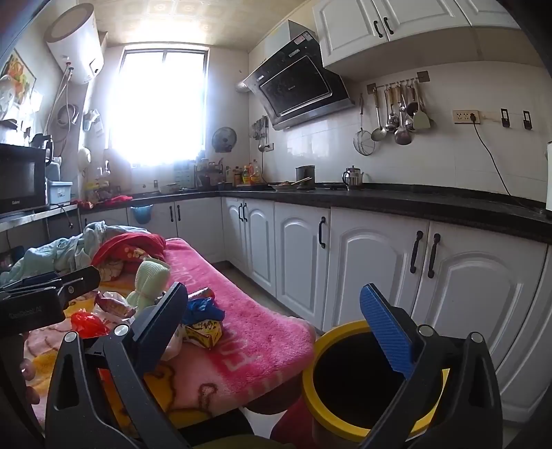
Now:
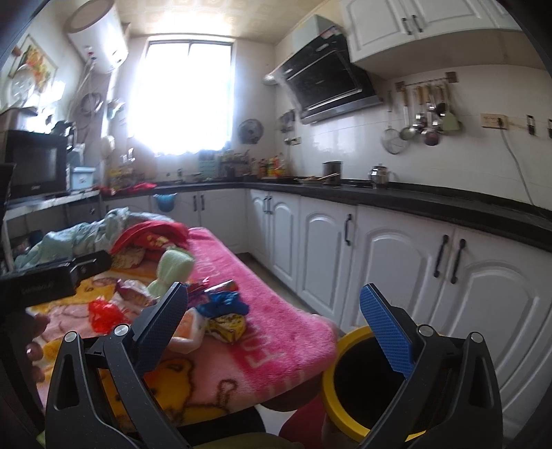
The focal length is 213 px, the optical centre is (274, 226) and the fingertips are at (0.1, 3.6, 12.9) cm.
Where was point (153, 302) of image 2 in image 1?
[131, 311]
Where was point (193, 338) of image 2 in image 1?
[172, 345]
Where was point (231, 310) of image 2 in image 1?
[206, 317]
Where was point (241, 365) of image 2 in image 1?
[219, 369]
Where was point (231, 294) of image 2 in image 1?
[205, 300]
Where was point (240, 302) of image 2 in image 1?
[216, 308]
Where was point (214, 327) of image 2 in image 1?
[192, 334]
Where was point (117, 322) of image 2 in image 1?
[99, 332]
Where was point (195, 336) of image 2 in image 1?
[174, 343]
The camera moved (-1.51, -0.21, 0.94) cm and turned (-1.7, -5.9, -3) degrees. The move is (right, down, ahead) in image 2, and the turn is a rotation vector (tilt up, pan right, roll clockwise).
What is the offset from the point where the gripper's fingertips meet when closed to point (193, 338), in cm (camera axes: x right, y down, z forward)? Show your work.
Same point in image 1: (172, 345)
Lens distortion: too large to triangulate
Depth ≈ 22.7 cm
Right of the camera ≈ -10.2 cm
Down from the camera ≈ 14.1 cm
From the fingertips = (right, down, depth) - fingertips = (-10.2, 14.1, 22.7) - (0.1, 3.6, 12.9) = (-10.3, 10.5, 9.8) cm
Between the fingers? no
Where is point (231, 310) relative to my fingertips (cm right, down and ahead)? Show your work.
Same point in image 1: (206, 317)
Lens distortion: too large to triangulate
Depth ≈ 29.8 cm
Right of the camera ≈ -6.5 cm
Down from the camera ≈ 12.6 cm
From the fingertips = (right, down, depth) - fingertips = (-6.5, 12.6, 29.8) - (0.1, 3.6, 12.9) = (-6.6, 9.0, 16.9) cm
Between the fingers? no
